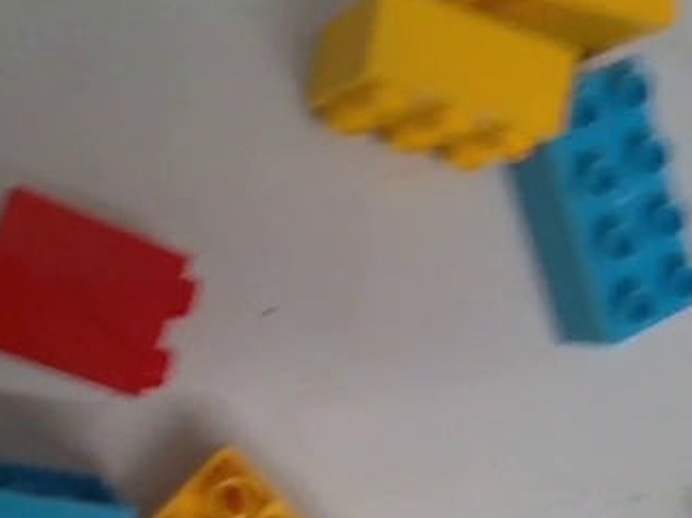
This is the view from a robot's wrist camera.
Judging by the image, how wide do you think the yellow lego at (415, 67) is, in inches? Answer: 1.2 in
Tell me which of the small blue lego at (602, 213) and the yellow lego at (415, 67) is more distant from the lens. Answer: the small blue lego
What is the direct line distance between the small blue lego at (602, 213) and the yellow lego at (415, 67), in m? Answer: 0.065 m
